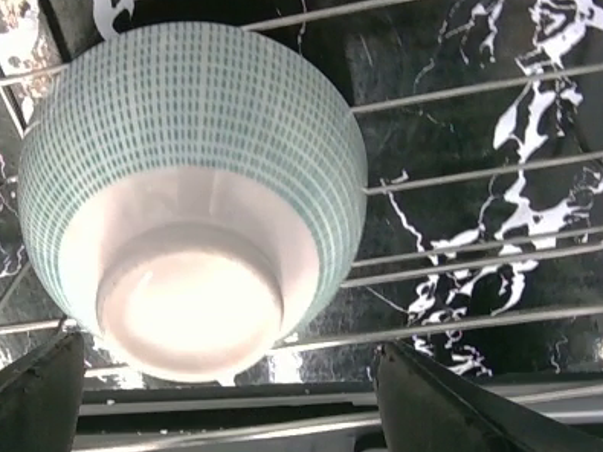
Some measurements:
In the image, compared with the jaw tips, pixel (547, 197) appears higher.
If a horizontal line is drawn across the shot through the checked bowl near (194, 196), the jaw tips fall below it.
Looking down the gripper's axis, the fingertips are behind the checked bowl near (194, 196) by 0.027 m.
